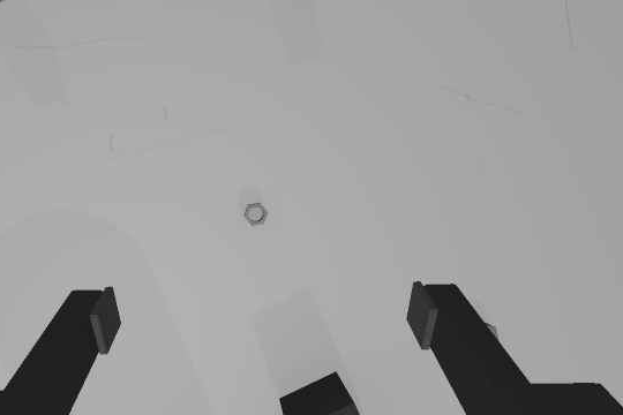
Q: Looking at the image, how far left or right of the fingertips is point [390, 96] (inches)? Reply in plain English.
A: From here, 2.4 inches to the right.
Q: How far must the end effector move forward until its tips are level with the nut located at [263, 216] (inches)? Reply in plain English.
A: Approximately 2.2 inches.
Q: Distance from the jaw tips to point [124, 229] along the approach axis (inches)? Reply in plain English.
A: I'd say 2.1 inches.
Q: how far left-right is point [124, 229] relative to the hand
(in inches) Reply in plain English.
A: It's 2.5 inches to the left.
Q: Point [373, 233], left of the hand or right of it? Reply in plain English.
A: I'd say right.
